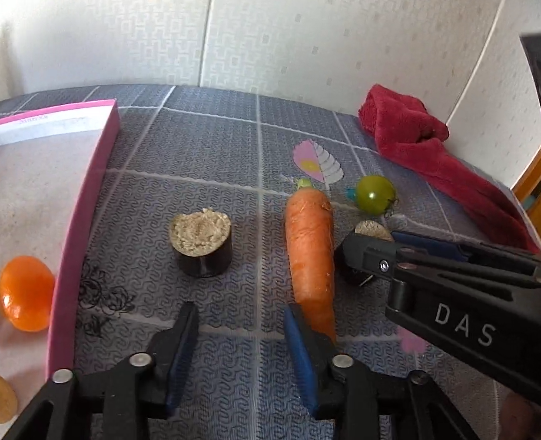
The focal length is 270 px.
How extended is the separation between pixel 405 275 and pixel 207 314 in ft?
0.310

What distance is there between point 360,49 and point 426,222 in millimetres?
227

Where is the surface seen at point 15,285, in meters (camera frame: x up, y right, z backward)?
(-0.026, -0.109, -0.072)

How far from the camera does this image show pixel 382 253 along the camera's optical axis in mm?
115

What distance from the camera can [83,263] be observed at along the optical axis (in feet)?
0.391

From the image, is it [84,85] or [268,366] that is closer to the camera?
[268,366]

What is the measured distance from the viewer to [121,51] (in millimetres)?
248

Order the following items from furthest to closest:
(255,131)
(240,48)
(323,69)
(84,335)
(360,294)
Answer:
(323,69) → (240,48) → (255,131) → (360,294) → (84,335)

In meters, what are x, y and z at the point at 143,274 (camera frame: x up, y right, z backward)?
(-0.028, -0.067, -0.129)

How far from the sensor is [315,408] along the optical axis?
0.061 meters

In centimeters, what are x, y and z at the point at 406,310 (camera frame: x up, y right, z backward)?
(-2.6, 4.1, -6.9)

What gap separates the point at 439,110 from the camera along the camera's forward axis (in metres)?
0.344

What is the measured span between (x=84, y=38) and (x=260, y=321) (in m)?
0.375

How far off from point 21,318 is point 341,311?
0.547ft

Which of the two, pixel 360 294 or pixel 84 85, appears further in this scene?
pixel 84 85

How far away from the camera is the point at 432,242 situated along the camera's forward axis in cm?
13.6

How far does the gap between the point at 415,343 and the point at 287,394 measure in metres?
0.094

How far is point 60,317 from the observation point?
0.080 meters

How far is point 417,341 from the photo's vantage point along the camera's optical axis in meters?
0.143

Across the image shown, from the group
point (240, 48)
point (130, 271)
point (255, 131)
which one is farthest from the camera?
point (240, 48)

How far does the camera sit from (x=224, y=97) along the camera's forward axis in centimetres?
28.6

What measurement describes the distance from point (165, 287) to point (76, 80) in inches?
13.17

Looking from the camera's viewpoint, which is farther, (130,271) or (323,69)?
(323,69)
